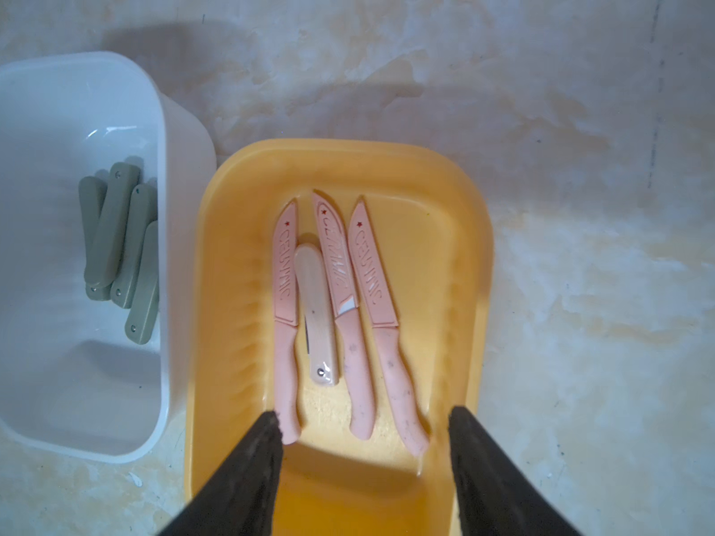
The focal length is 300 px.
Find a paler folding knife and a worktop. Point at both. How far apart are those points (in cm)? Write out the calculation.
Paler folding knife: at (316, 307), depth ≈ 23.0 cm
Worktop: at (624, 278), depth ≈ 19.1 cm
Difference across the image ≈ 20.3 cm
Depth difference = 23.0 - 19.1 = 3.9 cm
Distance = √(difference across the image² + depth difference²) = √(20.3² + 3.9²) = 20.7 cm
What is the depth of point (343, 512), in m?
0.224
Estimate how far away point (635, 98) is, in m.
0.186
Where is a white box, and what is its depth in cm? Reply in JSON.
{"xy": [68, 394], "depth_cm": 24.5}
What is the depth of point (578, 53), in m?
0.191
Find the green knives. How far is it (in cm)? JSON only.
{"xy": [113, 233], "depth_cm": 24.5}
